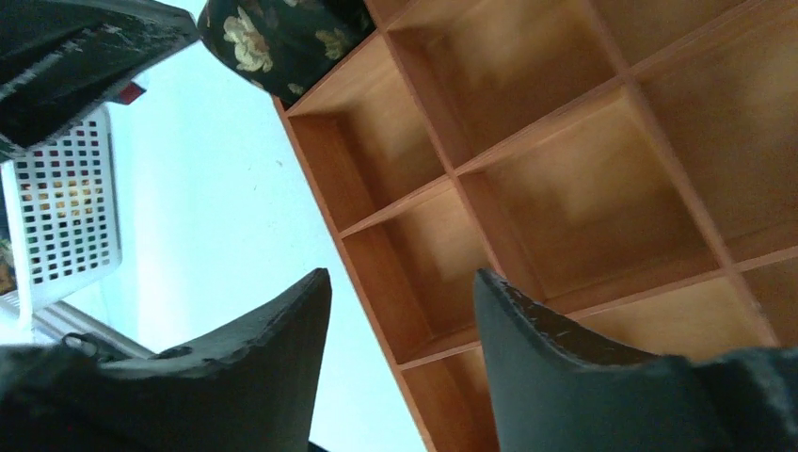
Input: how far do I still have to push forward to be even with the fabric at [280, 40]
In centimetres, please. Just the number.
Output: 12.8
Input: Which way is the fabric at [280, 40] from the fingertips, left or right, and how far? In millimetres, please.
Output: left 63
